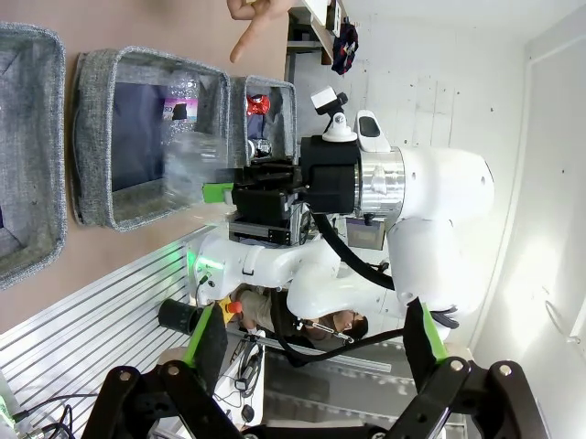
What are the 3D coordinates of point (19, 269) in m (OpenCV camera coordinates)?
(-0.253, 0.041, 0.225)

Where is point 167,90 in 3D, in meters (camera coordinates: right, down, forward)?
(-0.206, -0.215, 0.472)

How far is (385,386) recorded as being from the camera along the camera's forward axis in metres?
3.434

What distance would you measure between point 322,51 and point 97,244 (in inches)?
117.04

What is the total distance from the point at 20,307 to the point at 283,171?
1.186ft

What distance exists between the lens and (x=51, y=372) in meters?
0.452

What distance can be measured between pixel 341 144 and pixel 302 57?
139.72 inches

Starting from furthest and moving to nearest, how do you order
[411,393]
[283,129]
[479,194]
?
[411,393]
[283,129]
[479,194]

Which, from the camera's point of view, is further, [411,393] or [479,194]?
[411,393]

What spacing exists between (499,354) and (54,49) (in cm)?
380.0

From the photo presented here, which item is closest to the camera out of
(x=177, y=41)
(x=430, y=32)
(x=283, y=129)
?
(x=177, y=41)

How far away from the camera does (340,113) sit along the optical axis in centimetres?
35.2

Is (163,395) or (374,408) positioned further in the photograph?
(374,408)

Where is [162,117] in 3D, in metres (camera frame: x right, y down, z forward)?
(-0.216, -0.173, 0.488)

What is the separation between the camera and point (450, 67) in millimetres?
2977

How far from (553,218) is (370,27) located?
265.3cm

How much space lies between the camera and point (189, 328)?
79.5cm

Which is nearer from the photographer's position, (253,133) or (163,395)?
(163,395)

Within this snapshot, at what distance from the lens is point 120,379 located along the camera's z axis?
94 mm

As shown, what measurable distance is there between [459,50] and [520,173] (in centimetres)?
145.8

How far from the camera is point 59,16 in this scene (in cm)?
26.0

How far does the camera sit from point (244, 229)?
2.125 m

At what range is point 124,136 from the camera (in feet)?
1.375
